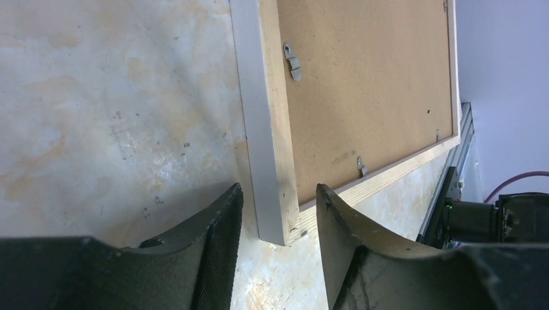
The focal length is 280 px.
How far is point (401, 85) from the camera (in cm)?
29.9
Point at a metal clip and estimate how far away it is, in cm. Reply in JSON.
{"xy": [296, 70], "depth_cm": 17.7}
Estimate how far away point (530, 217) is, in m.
0.338
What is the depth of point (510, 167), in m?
0.638
